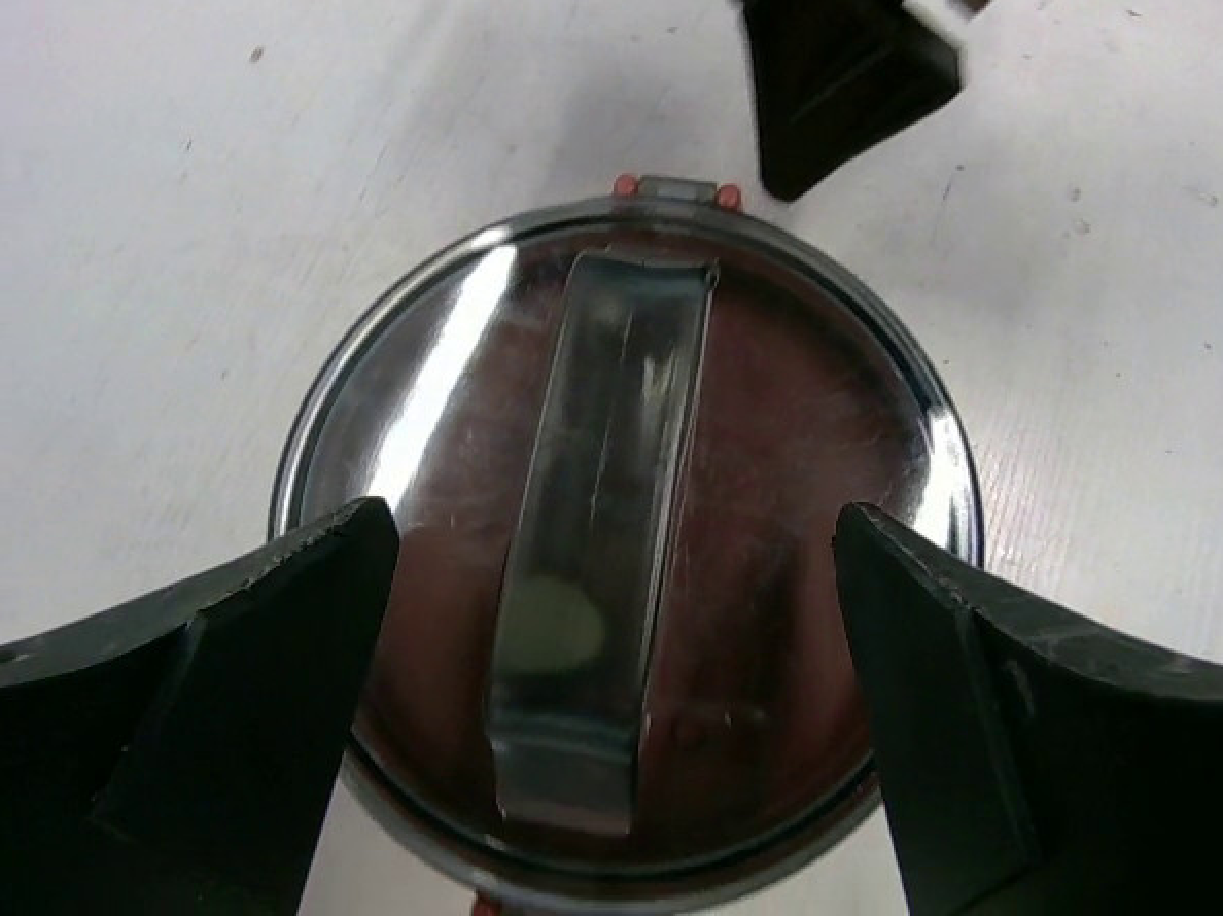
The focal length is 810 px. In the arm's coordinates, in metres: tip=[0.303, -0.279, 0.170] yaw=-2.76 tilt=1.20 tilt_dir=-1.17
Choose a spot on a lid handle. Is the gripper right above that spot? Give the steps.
Lid handle: pixel (593, 540)
Going straight down, the gripper lands at: (610, 520)
Gap right in the image ≈ -0.001 m
Gap up in the image ≈ -0.007 m
Image right, in the arm's axes = (cos(yaw), sin(yaw)) = (cos(-2.76), sin(-2.76)) = (-0.928, -0.372)
Image up, in the arm's axes = (-sin(yaw), cos(yaw)) = (0.372, -0.928)
Move = gap right × image right + gap up × image up = -0.001 × (-0.928, -0.372) + (-0.007) × (0.372, -0.928) = (-0.002, 0.007) m
New position = tip + move = (0.303, -0.279) + (-0.002, 0.007) = (0.301, -0.272) m
Length of the move = √((-0.002)² + 0.007²) = 0.007 m
Lined up (within 0.02 m)? 0.007 < 0.02, so yes
